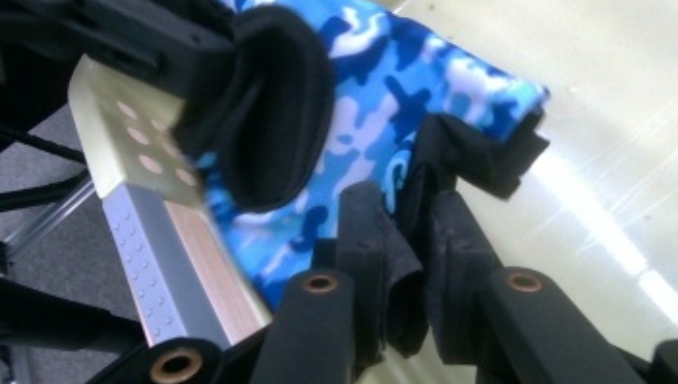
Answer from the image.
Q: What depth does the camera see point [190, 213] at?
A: Point [190, 213] has a depth from the camera of 0.147 m.
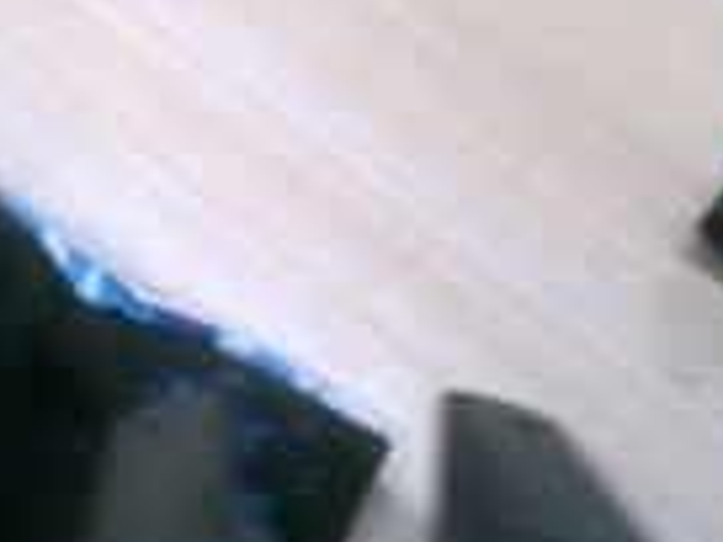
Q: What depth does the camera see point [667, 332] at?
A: Point [667, 332] has a depth from the camera of 0.129 m.
